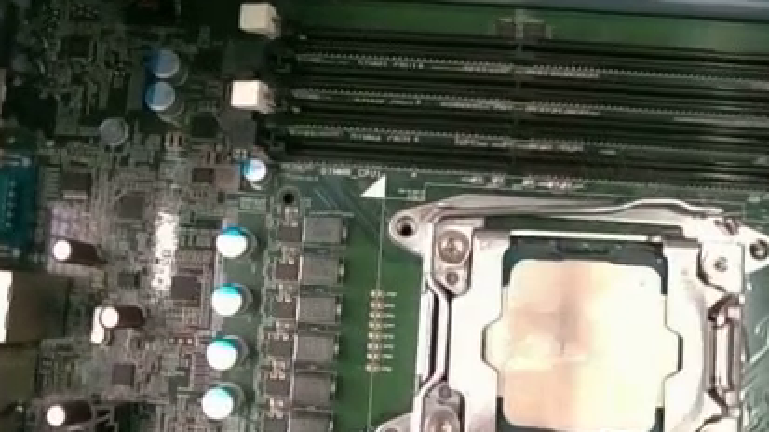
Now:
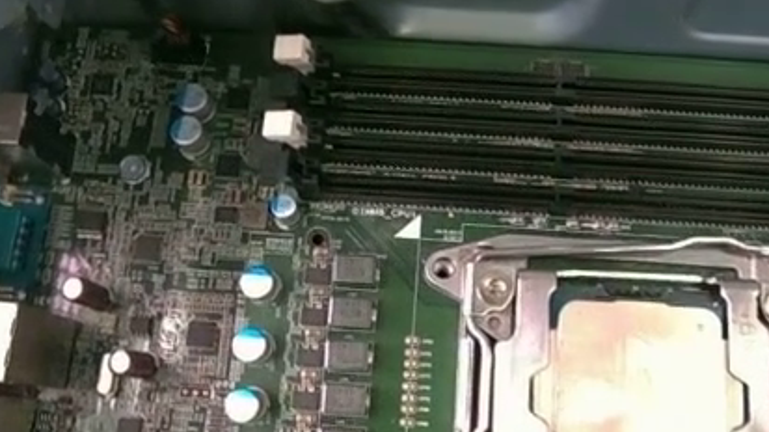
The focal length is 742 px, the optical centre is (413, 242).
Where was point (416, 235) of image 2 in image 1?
[380, 194]
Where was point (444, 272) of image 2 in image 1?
[406, 230]
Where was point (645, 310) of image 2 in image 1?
[592, 267]
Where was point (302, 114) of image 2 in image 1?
[269, 82]
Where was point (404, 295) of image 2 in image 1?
[370, 251]
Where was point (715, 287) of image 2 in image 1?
[659, 246]
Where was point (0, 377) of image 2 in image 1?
[2, 338]
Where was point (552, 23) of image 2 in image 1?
out of view
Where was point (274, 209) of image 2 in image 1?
[246, 173]
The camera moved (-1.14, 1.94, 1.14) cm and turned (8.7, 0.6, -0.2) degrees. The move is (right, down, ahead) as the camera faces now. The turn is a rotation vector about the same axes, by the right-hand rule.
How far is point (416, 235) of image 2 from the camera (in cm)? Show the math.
In image 1: (380, 194)
Lens distortion: small
Without the rotation = (380, 194) rotated by (-8.7, -0.6, 0.2) degrees = (372, 307)
Shift in y = 307 − 235 = 72 px
Pixels from centre = 307 − 242 = 65 px
Depth = (focal length × move down − pixels from centre × move ahead) ÷ shift = (742 × 1.94 − 65 × 1.14) ÷ 72 = (1439.48 − 74.1) ÷ 72 = 1365.38 ÷ 72 = 19.0 cm
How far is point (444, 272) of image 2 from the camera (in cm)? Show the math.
In image 1: (406, 230)
Lens distortion: small
Without the rotation = (406, 230) rotated by (-8.7, -0.6, 0.2) degrees = (398, 343)
Shift in y = 343 − 272 = 71 px
Pixels from centre = 343 − 242 = 101 px
Depth = (focal length × move down − pixels from centre × move ahead) ÷ shift = (742 × 1.94 − 101 × 1.14) ÷ 71 = (1439.48 − 115.14) ÷ 71 = 1324.34 ÷ 71 = 18.7 cm
